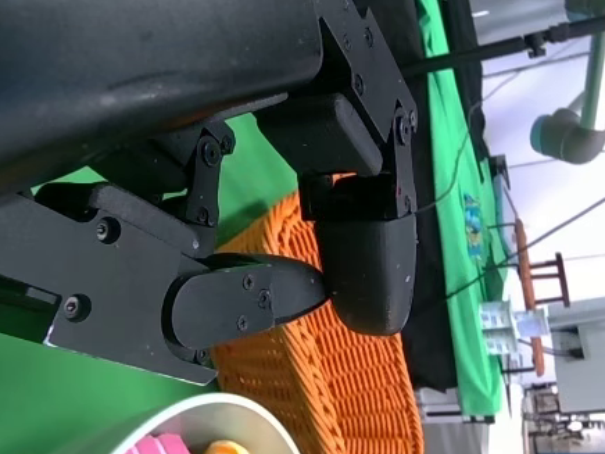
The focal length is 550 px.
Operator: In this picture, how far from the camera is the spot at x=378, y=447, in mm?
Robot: Roughly 496 mm.
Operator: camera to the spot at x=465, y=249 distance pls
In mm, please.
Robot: I'd say 977 mm.
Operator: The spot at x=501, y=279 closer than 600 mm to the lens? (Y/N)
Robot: N
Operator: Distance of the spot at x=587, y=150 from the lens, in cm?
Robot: Roughly 142.4 cm from the viewpoint.
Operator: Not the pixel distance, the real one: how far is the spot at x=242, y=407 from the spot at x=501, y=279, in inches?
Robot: Roughly 41.8 in.
